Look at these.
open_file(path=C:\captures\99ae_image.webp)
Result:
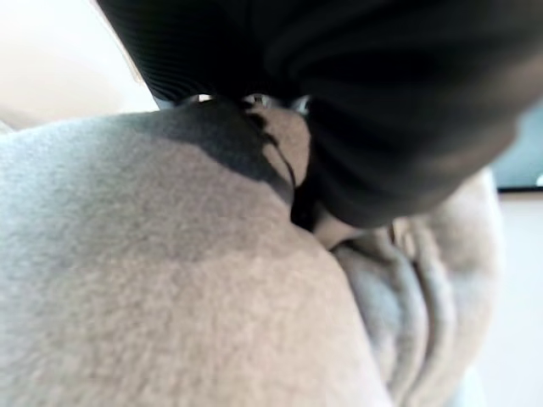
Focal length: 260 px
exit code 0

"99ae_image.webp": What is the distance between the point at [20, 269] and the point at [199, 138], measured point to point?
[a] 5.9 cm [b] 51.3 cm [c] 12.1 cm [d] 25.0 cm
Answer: [a]
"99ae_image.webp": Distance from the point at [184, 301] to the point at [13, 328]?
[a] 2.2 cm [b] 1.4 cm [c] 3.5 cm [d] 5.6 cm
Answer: [c]
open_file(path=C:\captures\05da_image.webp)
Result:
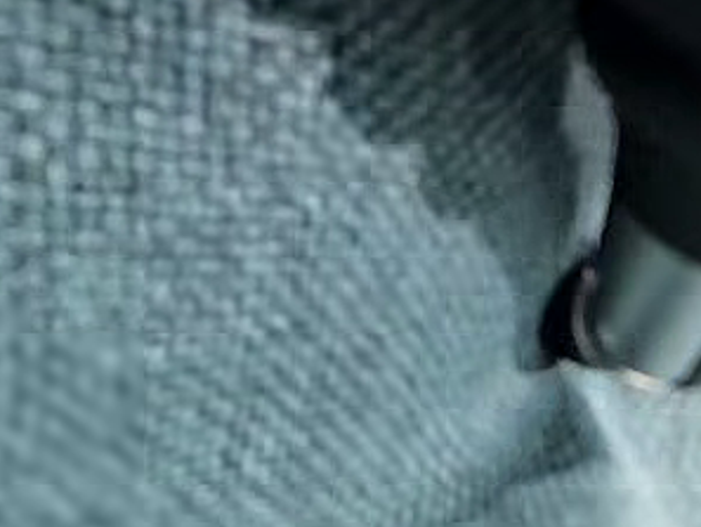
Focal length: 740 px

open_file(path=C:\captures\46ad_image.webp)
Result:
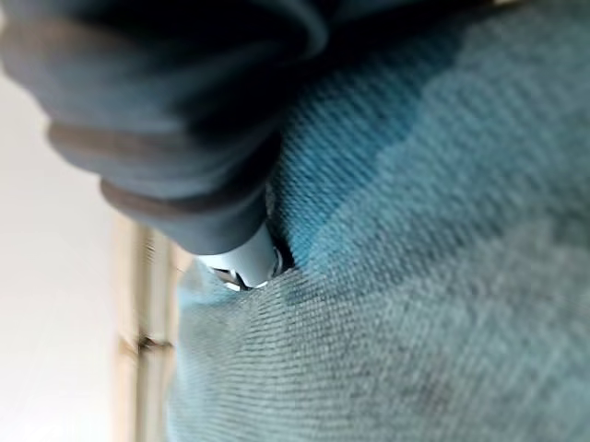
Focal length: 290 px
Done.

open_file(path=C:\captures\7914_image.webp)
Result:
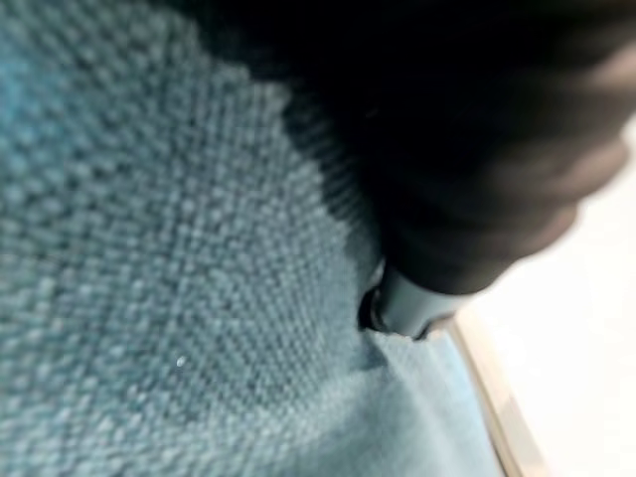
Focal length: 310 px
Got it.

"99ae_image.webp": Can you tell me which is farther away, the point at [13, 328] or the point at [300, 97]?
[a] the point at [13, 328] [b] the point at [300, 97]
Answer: [b]
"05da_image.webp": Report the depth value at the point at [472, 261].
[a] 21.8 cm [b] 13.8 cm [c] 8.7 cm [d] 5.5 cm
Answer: [c]
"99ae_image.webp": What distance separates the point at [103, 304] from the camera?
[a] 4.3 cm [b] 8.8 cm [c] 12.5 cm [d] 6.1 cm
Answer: [d]
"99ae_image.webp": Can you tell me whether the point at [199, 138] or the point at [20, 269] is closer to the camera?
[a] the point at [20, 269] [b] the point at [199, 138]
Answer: [a]
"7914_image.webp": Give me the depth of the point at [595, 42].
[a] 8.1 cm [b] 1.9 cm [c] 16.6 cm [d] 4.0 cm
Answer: [d]
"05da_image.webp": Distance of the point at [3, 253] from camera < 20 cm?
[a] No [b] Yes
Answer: [b]
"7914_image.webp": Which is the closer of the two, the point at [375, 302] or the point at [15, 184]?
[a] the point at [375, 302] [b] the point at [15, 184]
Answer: [b]
